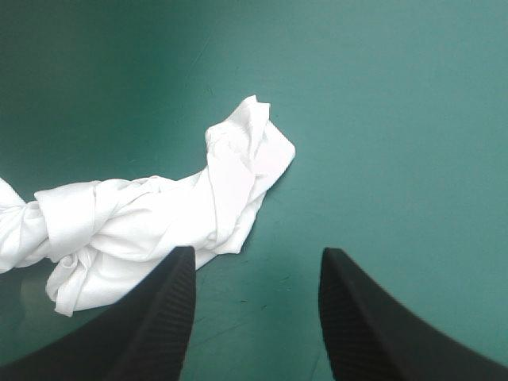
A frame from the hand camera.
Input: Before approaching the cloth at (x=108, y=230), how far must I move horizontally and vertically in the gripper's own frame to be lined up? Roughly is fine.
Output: It's 13 cm left and 9 cm down.
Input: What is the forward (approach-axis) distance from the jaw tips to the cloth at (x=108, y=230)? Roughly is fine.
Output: Something like 19 cm.
